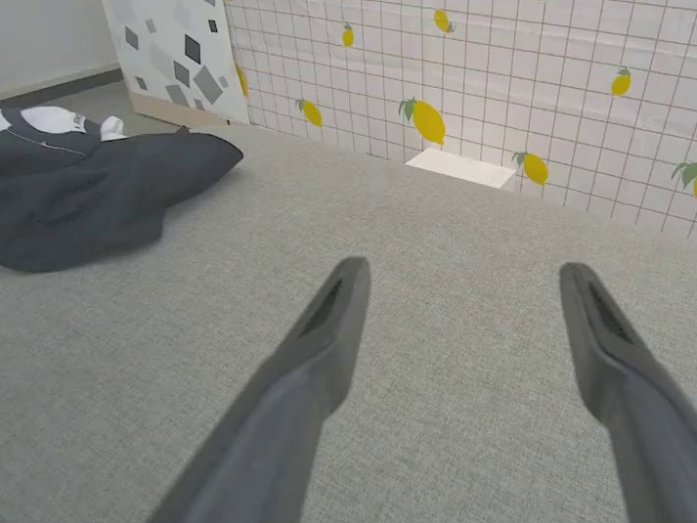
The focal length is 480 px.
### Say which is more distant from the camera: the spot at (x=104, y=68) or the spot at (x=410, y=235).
The spot at (x=104, y=68)

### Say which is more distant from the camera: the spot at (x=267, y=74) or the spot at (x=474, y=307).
The spot at (x=267, y=74)

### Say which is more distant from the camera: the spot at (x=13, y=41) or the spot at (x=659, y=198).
The spot at (x=13, y=41)

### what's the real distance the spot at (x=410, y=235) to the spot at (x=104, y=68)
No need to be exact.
About 200 cm

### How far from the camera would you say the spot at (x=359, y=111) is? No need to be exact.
About 113 cm

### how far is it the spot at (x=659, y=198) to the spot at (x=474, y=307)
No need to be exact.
About 70 cm

